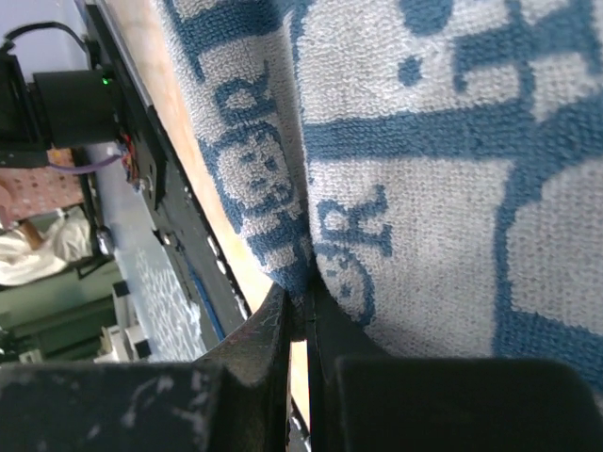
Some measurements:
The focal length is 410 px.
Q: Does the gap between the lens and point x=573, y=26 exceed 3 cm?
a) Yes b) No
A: a) Yes
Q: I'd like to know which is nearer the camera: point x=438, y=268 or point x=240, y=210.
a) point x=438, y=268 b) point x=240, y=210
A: a) point x=438, y=268
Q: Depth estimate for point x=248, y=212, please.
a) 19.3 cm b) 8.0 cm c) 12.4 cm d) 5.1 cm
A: c) 12.4 cm
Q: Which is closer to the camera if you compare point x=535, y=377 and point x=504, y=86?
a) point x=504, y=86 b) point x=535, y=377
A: b) point x=535, y=377
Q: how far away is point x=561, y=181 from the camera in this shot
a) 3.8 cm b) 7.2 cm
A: b) 7.2 cm
